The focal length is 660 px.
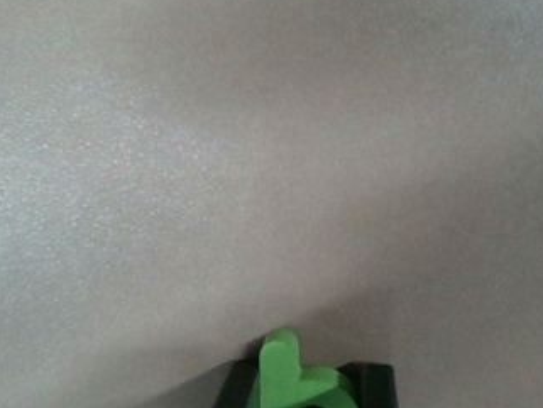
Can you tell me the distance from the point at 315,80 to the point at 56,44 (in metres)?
0.056

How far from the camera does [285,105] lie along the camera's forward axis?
0.482 feet

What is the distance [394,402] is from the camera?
141 mm

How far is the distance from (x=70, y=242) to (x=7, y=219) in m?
0.014

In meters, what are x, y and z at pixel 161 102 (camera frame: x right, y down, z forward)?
(-0.024, -0.023, 0.148)

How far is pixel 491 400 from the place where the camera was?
0.156m

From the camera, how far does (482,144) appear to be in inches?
5.80

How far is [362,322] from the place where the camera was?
154 millimetres

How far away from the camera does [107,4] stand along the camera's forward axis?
0.145m

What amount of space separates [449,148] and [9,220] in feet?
0.327

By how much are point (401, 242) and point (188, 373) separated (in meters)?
0.058

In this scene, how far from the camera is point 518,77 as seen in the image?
14.5 centimetres

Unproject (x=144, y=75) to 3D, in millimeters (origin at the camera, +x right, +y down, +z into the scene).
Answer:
(-27, -28, 147)

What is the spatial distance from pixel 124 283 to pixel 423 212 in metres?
0.070

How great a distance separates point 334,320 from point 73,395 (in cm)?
6.2

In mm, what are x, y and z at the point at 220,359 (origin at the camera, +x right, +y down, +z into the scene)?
(-11, 36, 156)

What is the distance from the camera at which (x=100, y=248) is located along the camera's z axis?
15.2 centimetres

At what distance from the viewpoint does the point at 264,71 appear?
0.479 feet
